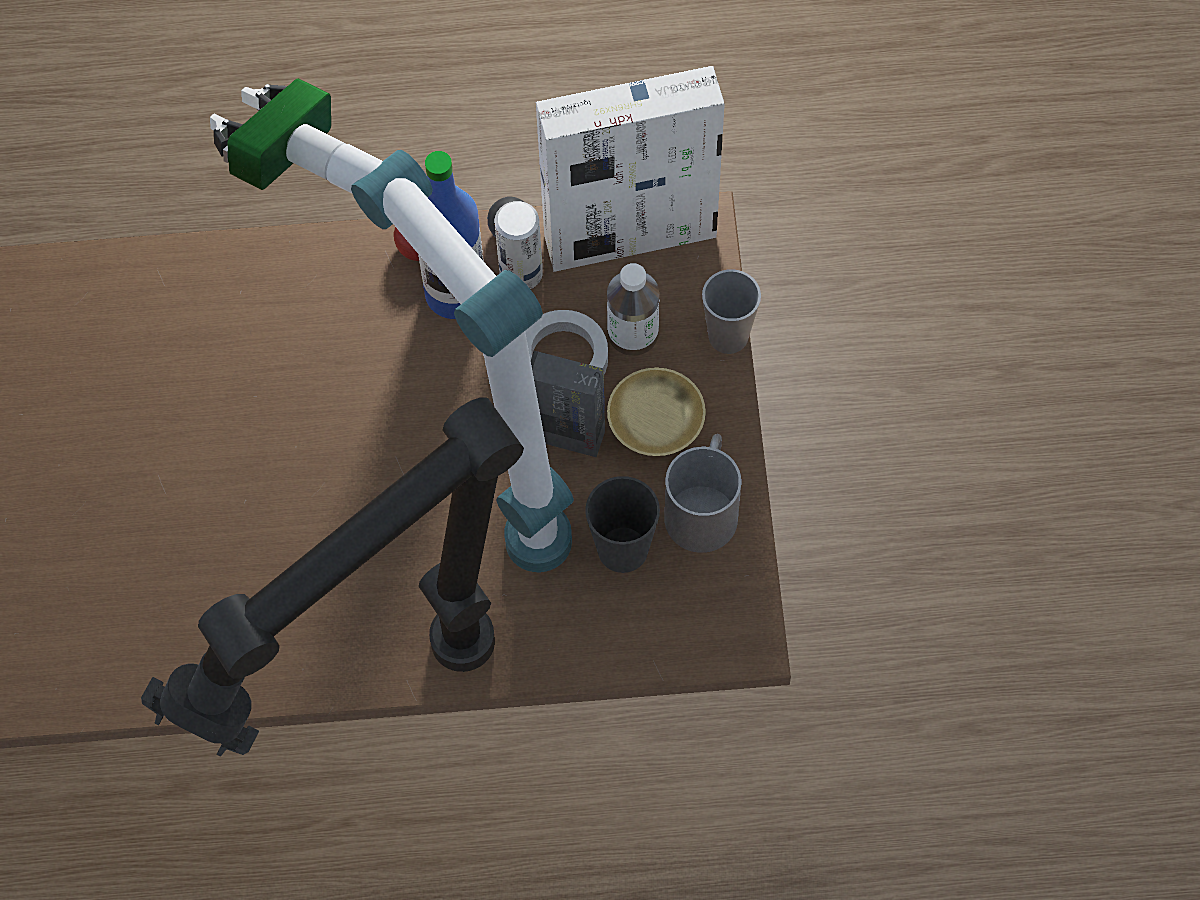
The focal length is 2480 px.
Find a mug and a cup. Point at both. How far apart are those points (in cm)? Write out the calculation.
Mug: pixel (702, 498), depth ≈ 292.7 cm
Cup: pixel (730, 309), depth ≈ 301.0 cm
Difference in the image plane ≈ 23.0 cm
Depth difference = 301.0 − 292.7 = 8.3 cm
Distance = √(difference in the image plane² + depth difference²) = √(23.0² + 8.3²) = 24.5 cm
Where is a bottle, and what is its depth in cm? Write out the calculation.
Pixel: (633, 311)
Edges: (607, 309), (658, 309)
Size in pixels = 658 − 607 = 51 px
Real size ≈ 6.0 cm
Distance = focal length × real size ÷ size in pixels = 2480 × 6.0 ÷ 51 = 291.8 cm
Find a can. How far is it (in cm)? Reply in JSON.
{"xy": [519, 242], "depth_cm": 294.0}
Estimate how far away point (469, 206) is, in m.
2.866
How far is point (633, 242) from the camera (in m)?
3.044
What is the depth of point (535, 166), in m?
3.950
